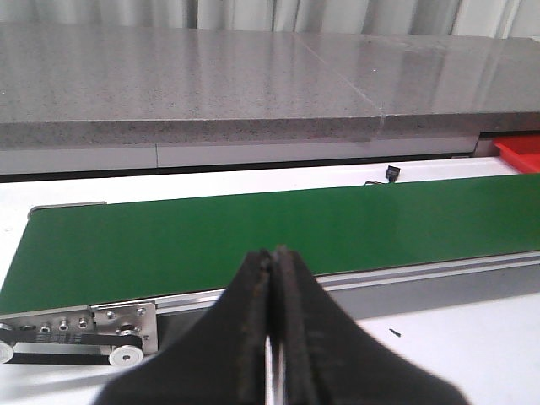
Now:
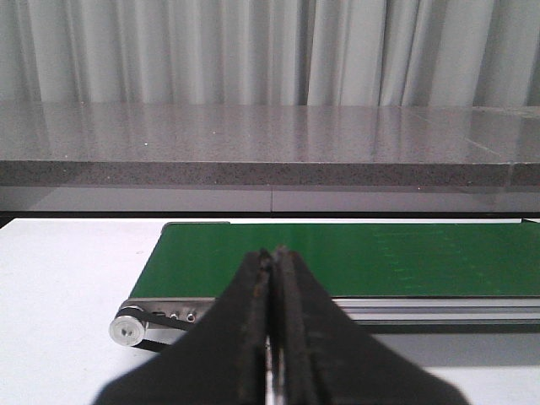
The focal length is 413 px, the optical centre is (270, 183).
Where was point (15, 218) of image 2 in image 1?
out of view
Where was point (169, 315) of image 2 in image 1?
[39, 327]
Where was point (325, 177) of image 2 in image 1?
[211, 133]
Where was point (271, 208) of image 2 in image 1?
[155, 164]
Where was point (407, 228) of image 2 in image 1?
[284, 197]
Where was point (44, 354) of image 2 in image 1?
out of view
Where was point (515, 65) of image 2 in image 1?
out of view
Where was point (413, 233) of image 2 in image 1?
[289, 203]
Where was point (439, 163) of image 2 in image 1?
[320, 117]
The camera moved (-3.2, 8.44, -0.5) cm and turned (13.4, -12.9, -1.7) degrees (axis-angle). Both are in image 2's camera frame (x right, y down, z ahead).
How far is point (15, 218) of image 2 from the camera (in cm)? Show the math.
Match in image 1: out of view, so can't triangulate
Depth ≈ 66.9 cm
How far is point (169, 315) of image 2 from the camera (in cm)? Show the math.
Match in image 1: (39, 327)
Lens distortion: small
Without the rotation = (39, 327) rotated by (-13.4, 12.9, 1.7) degrees = (126, 420)
Parallax in y = 420 − 315 = 105 px
Pixels from centre = 420 − 183 = 237 px
Depth = (focal length × move down − pixels from centre × move ahead) ÷ parallax = (413 × 8.44 − 237 × (-0.5)) ÷ 105 = (3485.72 − (-118.5)) ÷ 105 = 3604.22 ÷ 105 = 34.3 cm
